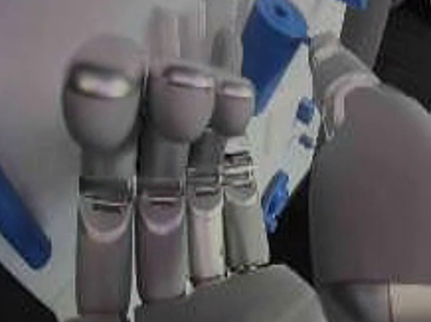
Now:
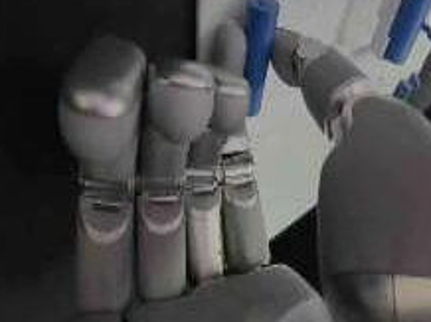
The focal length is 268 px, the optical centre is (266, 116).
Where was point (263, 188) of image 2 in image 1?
hidden
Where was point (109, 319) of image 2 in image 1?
on the gripper
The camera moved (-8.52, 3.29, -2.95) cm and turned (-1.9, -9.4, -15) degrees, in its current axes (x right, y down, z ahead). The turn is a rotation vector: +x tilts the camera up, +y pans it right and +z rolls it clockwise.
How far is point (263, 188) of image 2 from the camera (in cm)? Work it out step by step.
Match in image 1: hidden, so can't triangulate
Depth ≈ 24.0 cm
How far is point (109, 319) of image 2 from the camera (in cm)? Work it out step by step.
Match in image 1: it moves with the camera, so can't triangulate
Depth ≈ 6.5 cm
